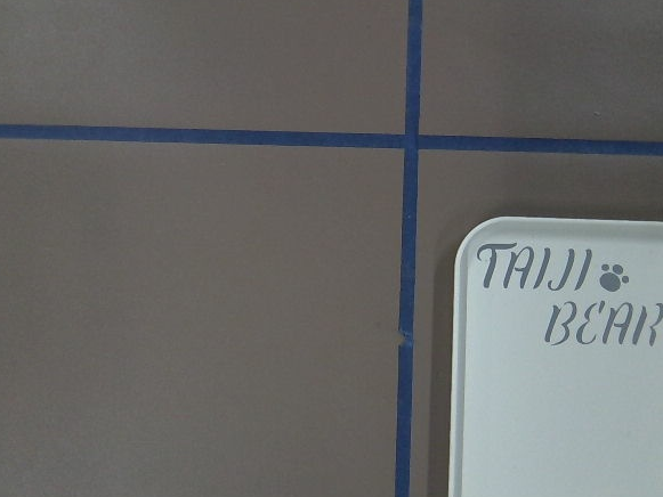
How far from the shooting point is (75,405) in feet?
1.192

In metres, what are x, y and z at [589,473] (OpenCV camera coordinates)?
(0.176, 0.154, 0.362)

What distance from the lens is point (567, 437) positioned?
14.30 inches

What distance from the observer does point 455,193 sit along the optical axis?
14.55 inches

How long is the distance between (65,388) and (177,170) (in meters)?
0.171

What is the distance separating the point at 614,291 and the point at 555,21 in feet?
0.626

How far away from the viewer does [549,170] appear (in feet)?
1.215

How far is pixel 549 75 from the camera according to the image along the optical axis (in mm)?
372

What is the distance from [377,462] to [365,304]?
0.109 m

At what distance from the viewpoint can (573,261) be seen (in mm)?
367

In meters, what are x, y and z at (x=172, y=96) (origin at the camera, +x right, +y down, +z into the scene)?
(-0.111, -0.106, 0.370)

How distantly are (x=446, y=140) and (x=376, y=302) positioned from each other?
0.401 ft

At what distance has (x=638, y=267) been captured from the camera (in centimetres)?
36.7

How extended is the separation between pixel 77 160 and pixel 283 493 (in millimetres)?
273

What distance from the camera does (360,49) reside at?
0.372m

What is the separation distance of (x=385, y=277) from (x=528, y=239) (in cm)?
10.1

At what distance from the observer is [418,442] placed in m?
0.364

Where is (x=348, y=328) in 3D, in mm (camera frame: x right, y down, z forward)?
(12, 56, 366)
